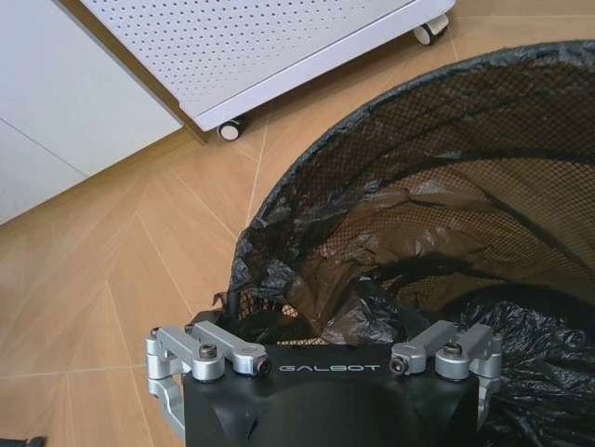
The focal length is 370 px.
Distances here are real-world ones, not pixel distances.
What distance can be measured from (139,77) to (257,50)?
0.282 m

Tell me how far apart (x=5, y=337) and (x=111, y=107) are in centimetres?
68.1

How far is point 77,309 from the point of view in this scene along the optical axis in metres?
0.832

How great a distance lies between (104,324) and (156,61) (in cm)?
53.2

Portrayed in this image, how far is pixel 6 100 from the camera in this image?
84.2 centimetres

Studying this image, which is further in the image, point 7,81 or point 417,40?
point 7,81

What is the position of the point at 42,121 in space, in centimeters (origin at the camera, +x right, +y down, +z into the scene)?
(-63.1, -26.8, 88.8)

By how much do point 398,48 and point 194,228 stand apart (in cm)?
53.6

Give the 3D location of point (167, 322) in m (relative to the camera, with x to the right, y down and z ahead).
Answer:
(-0.231, 0.162, 0.642)

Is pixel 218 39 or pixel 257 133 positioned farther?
pixel 257 133

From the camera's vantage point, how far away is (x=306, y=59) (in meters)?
0.668

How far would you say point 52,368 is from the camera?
75.8cm

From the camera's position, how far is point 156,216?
2.843 feet

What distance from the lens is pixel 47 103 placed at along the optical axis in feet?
2.755

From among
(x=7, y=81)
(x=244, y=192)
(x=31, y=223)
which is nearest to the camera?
(x=244, y=192)

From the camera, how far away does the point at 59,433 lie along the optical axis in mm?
636

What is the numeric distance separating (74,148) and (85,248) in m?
0.267

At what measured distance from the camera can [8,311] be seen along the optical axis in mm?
1047

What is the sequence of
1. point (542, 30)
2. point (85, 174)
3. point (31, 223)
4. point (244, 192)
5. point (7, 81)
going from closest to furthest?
point (542, 30) < point (244, 192) < point (7, 81) < point (85, 174) < point (31, 223)

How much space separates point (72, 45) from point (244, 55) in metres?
0.351

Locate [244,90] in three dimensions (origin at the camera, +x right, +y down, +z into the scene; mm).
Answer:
(-111, -282, 735)

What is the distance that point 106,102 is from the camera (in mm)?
824

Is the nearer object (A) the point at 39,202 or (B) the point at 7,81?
(B) the point at 7,81
